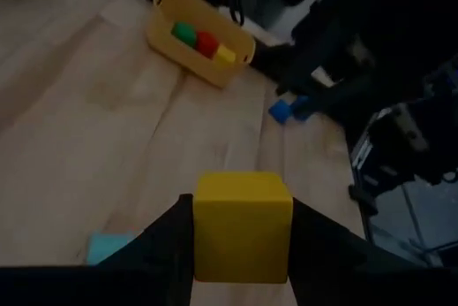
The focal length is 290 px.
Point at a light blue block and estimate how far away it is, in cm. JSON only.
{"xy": [107, 242], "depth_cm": 21.4}
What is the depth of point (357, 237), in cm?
7.2
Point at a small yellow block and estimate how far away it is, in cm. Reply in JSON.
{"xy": [224, 56], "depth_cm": 42.5}
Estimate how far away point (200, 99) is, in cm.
39.5
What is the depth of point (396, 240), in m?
2.030
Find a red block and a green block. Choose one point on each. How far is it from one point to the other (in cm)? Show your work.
Red block: pixel (206, 42), depth ≈ 42.5 cm
Green block: pixel (183, 31), depth ≈ 40.5 cm
Difference across the image ≈ 3.4 cm
Depth difference = 42.5 - 40.5 = 2.0 cm
Straight-line distance = sqrt(difference across the image^2 + depth difference^2) = sqrt(3.4^2 + 2.0^2) = 3.9 cm
